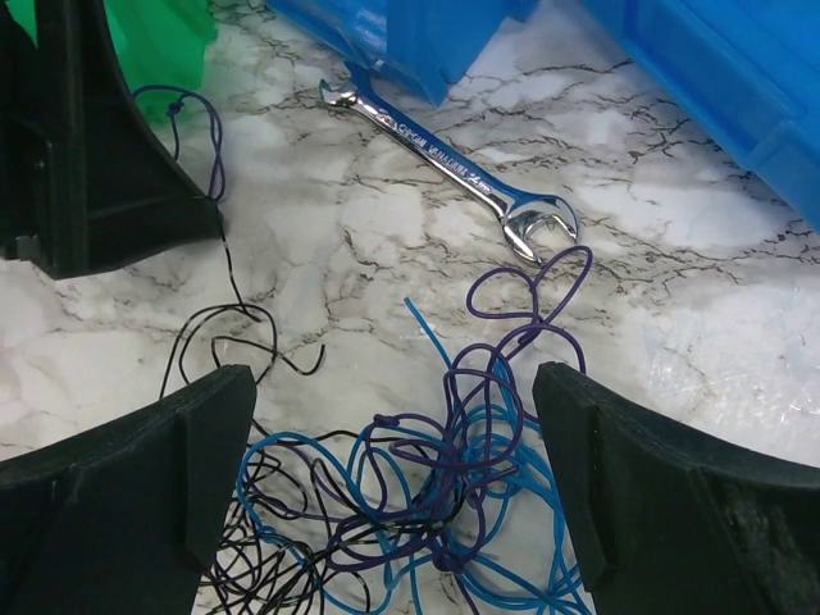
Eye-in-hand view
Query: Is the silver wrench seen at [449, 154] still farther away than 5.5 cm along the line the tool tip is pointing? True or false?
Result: true
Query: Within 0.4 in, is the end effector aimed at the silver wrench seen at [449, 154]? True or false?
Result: false
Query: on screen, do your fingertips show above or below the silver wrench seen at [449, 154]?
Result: below
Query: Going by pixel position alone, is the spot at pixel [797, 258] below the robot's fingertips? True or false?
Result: false
